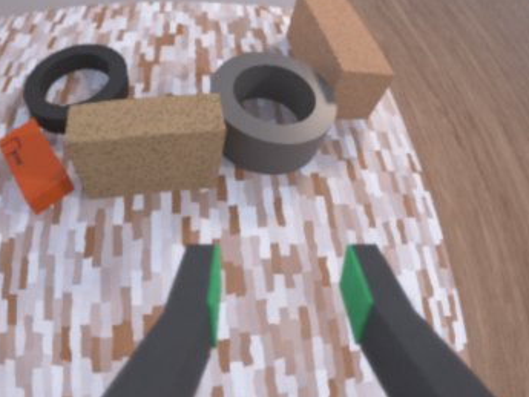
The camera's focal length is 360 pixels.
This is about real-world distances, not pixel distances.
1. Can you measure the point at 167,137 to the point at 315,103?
about 148mm
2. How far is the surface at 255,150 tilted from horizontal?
about 90 deg
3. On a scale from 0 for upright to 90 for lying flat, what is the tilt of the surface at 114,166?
about 0 deg
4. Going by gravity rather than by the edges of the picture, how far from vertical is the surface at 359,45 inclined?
about 90 deg
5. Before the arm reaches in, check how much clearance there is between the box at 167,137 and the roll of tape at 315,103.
about 7mm
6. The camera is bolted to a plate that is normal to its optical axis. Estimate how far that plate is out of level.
about 31 deg
